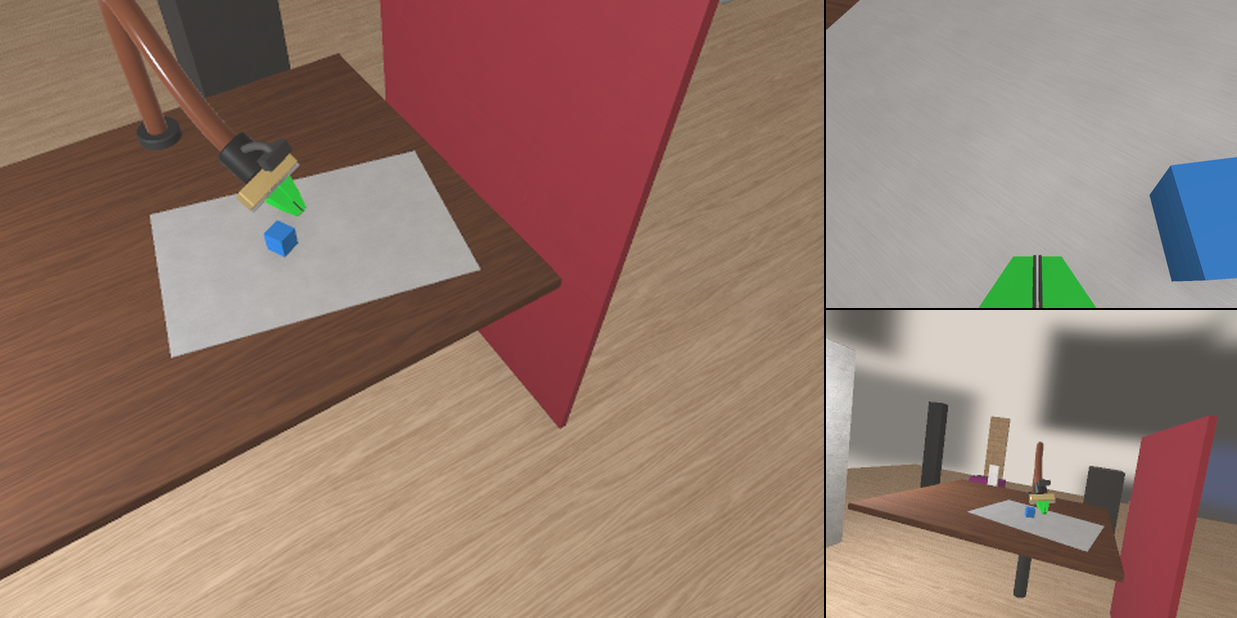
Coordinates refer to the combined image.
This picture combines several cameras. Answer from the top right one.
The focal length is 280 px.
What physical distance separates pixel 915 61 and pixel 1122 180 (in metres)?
0.168

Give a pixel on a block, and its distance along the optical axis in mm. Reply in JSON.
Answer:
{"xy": [1198, 219], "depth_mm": 98}

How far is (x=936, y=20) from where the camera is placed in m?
0.227

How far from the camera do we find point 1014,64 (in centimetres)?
19.4

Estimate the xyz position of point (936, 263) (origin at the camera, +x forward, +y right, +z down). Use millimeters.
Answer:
(147, -49, 56)

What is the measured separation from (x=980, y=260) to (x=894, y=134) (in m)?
0.101

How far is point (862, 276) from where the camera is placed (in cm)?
15.1

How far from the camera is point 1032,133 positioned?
0.555ft

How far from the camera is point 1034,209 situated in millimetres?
150

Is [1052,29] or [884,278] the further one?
[1052,29]

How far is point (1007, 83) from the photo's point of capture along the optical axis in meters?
0.188

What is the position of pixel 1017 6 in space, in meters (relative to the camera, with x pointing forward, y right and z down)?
(0.217, -0.011, -0.112)

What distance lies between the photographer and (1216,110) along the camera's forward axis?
155mm

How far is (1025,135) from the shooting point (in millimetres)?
169

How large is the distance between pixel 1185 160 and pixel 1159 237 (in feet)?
0.140

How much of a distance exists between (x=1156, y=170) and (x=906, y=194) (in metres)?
0.140

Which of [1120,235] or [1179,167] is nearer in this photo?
[1179,167]

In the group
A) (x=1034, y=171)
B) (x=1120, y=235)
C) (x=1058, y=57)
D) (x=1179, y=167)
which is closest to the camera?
(x=1179, y=167)
